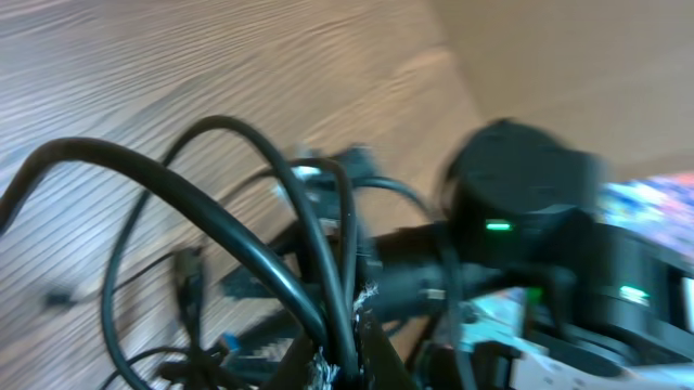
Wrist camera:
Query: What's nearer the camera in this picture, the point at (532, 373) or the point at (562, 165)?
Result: point at (562, 165)
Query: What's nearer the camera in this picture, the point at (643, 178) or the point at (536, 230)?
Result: point at (536, 230)
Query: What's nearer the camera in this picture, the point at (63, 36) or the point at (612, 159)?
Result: point at (63, 36)
